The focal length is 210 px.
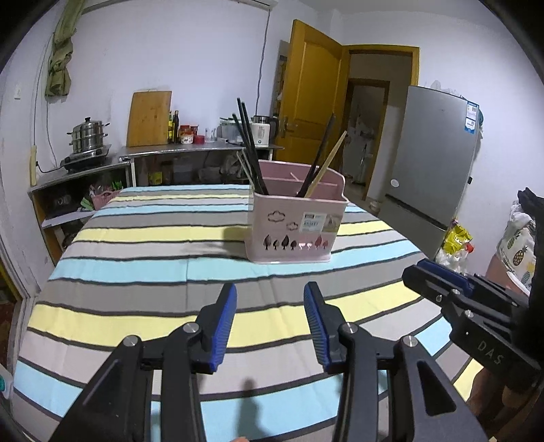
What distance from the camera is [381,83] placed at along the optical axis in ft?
7.048

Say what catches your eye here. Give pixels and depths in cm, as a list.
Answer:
- striped tablecloth [143, 237]: 32.5 cm
- light wooden chopstick [325, 166]: 26.2 cm
- metal counter [190, 147]: 123.3 cm
- cutting board [148, 117]: 117.5 cm
- grey fridge [431, 163]: 87.2 cm
- pink utensil basket [295, 226]: 30.4 cm

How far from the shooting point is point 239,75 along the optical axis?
4.679 ft

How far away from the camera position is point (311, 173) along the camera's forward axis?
0.932 feet

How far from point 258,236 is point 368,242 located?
9.90 inches

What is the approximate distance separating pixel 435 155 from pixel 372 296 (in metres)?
1.101

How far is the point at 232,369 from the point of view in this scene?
171 mm

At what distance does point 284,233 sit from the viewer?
12.12 inches

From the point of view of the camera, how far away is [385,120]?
2387mm

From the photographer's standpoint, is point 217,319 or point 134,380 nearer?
point 134,380

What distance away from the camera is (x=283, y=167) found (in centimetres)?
34.7

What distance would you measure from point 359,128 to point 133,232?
4213 mm

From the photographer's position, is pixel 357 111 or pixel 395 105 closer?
pixel 395 105

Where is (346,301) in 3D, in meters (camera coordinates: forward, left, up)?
(0.269, -0.108, -0.095)

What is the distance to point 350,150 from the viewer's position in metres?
3.552

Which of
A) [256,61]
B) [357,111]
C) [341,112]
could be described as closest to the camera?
[256,61]

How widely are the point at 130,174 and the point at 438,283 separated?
1.332 meters

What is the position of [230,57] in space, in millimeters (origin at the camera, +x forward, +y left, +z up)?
(1284, 331, 1495)
